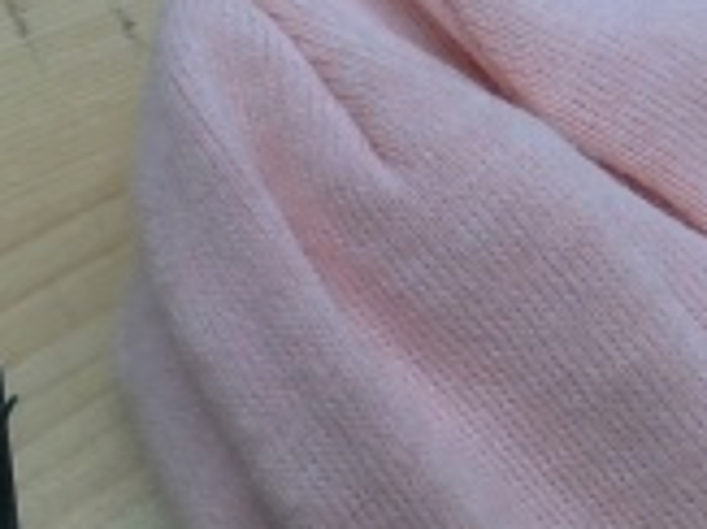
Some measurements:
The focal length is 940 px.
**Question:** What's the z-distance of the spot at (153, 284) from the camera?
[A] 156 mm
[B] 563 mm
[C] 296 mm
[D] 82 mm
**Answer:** A

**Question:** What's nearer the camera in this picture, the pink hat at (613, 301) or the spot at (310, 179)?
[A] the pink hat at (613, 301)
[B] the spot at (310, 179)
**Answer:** A

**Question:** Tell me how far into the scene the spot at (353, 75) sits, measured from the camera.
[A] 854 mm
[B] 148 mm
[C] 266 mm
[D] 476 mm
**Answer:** B

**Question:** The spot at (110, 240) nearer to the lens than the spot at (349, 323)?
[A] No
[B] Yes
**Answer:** A

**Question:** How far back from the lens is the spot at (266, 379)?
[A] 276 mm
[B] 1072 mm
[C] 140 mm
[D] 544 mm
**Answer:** C

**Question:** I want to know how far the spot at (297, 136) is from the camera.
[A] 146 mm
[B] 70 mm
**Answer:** A

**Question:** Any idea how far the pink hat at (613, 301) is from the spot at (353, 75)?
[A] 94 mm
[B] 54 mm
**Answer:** B

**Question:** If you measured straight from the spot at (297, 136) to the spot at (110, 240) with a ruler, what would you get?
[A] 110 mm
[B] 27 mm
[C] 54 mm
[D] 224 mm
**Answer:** C

